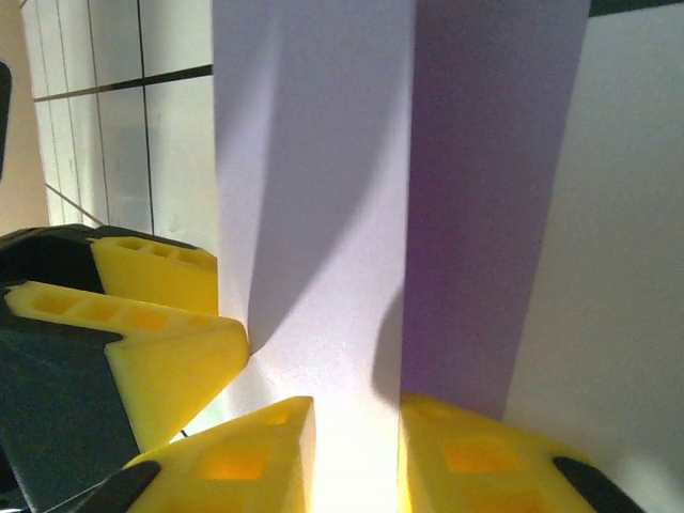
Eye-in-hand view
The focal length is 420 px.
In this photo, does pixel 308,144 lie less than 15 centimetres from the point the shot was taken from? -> yes
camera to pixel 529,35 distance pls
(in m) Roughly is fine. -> 0.07 metres
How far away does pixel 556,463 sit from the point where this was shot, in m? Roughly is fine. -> 0.06 metres
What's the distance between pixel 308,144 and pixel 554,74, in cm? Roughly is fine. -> 5 centimetres
